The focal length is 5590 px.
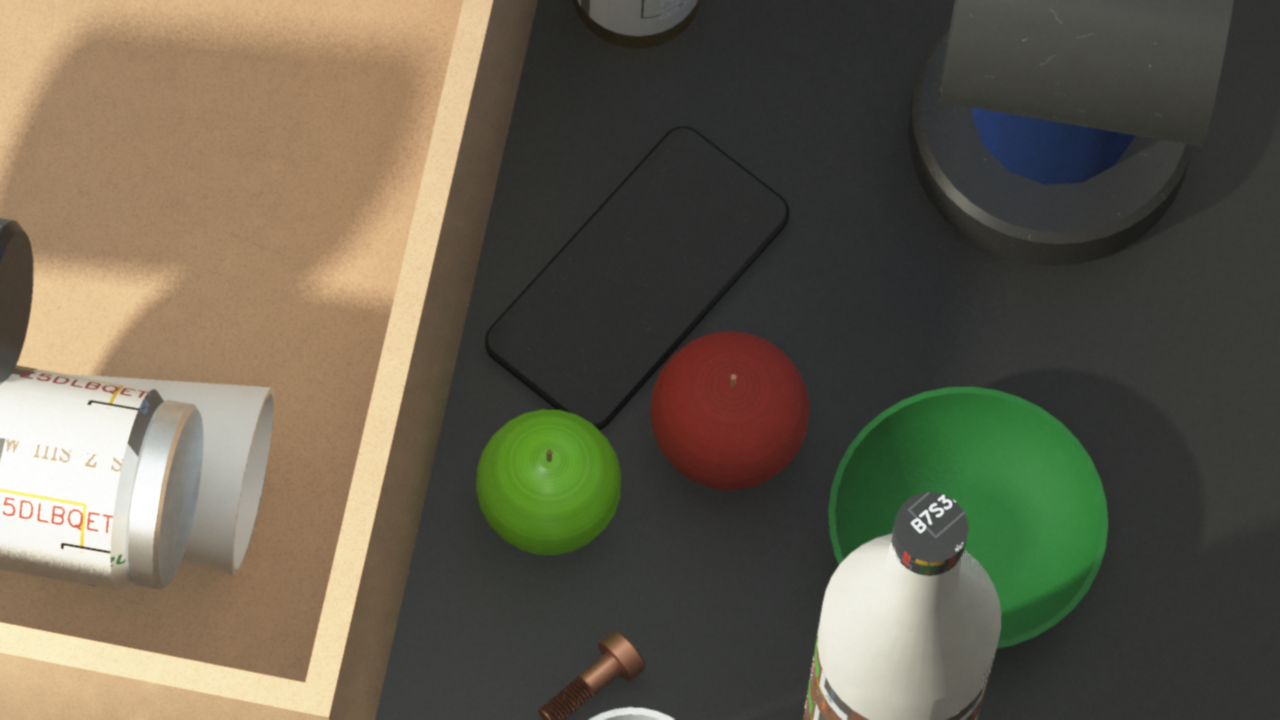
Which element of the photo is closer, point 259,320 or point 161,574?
point 161,574

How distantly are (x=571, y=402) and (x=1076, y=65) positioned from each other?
395 mm

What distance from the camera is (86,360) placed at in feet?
8.51

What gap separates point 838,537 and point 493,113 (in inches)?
9.78

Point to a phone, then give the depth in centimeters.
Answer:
(637, 277), 261.0 centimeters

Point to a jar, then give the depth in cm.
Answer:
[95,479], 240.5 cm

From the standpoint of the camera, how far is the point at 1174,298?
8.600ft

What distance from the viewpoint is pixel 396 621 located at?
255.1 cm

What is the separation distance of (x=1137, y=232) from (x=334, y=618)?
1.618 feet

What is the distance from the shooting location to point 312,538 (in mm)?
2565

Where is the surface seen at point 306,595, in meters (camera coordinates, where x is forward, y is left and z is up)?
(2.555, 0.152, -0.108)

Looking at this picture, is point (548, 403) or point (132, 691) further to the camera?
point (548, 403)

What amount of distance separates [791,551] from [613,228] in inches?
6.97

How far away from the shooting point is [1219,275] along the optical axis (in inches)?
103.38

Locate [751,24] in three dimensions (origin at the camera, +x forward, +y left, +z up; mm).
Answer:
(2666, -53, 160)

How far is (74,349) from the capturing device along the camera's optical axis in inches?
102.20

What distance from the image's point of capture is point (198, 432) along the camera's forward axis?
2.46 meters

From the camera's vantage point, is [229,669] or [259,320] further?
[259,320]

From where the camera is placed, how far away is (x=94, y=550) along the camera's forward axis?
7.920 ft
